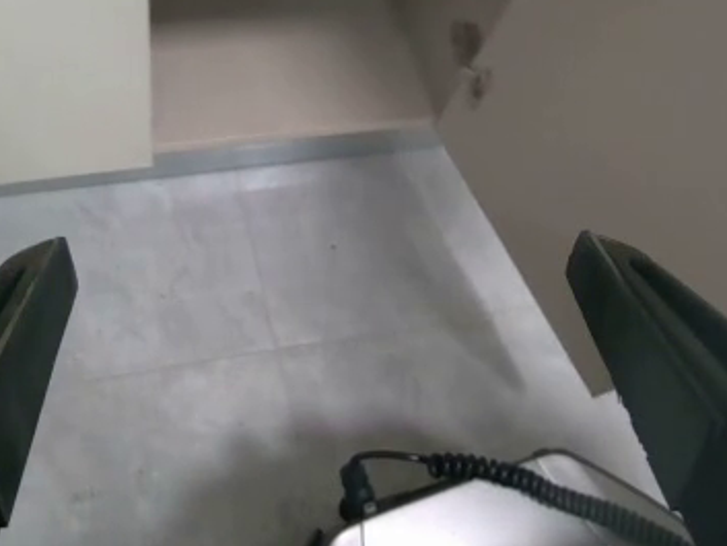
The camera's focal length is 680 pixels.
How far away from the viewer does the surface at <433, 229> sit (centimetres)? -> 98.7 cm.
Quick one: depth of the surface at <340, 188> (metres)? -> 0.969 m.
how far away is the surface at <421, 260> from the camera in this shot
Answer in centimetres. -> 96.0 cm.
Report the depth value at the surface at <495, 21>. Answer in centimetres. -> 75.9 cm.
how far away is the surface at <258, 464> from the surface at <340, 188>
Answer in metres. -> 0.405 m.
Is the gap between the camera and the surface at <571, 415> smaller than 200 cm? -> Yes.
